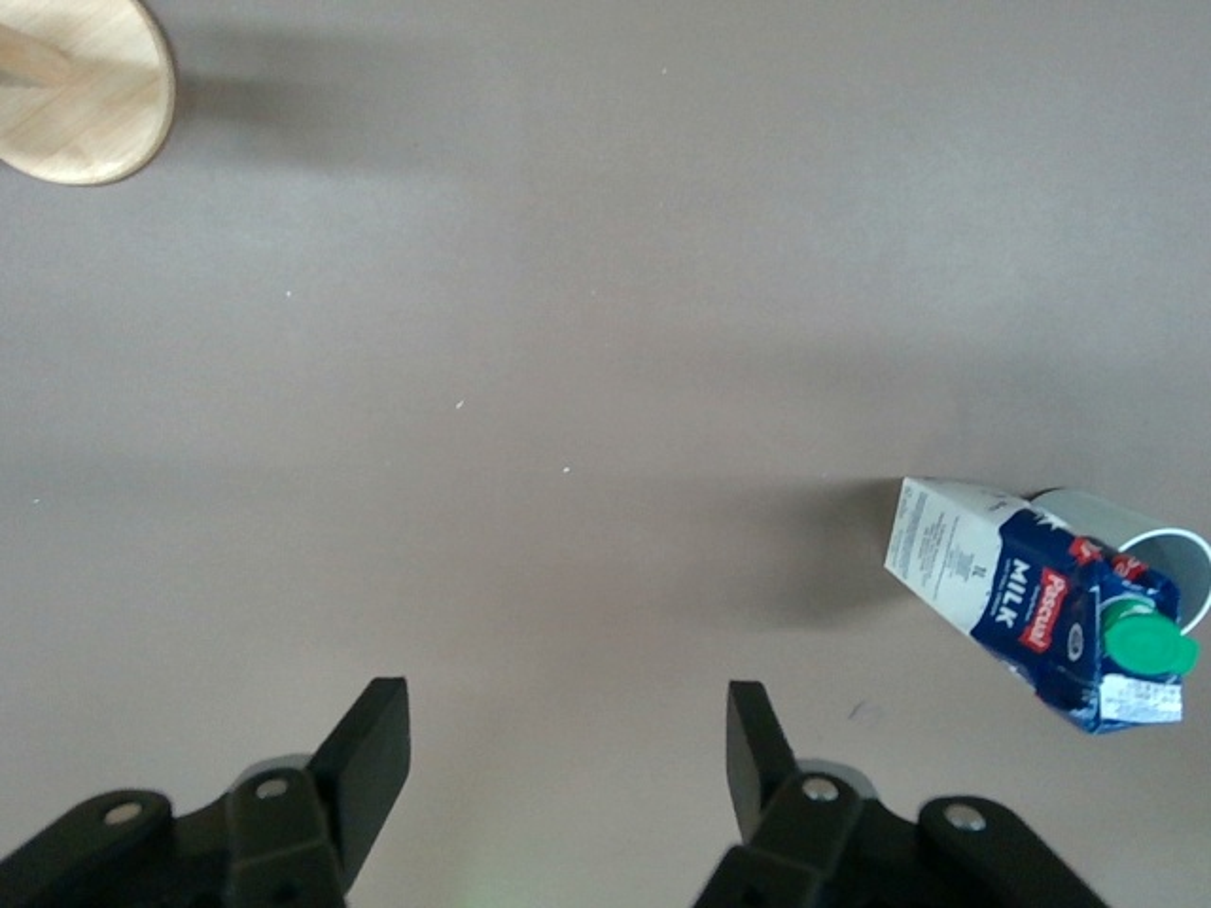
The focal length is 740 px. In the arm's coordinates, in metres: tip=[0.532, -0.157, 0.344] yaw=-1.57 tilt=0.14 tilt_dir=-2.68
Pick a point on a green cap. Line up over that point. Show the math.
Green cap: pixel (1141, 638)
Where the gripper would land: (563, 443)
Offset right in the image ≈ 0.271 m
Offset up in the image ≈ -0.064 m
Image right, in the arm's axes = (cos(yaw), sin(yaw)) = (cos(-1.57), sin(-1.57)) = (0.001, -1.000)
Image up, in the arm's axes = (-sin(yaw), cos(yaw)) = (1.000, 0.001)
Move = offset right · image right + offset up · image up = 0.271 · (0.001, -1.000) + (-0.064) · (1.000, 0.001) = (-0.064, -0.271) m
New position = tip + move = (0.532, -0.157) + (-0.064, -0.271) = (0.468, -0.428) m
Distance to move = √((-0.064)² + (-0.271)²) = 0.278 m
Lined up before moving (within 0.02 m)? 0.278 ≥ 0.02, so no
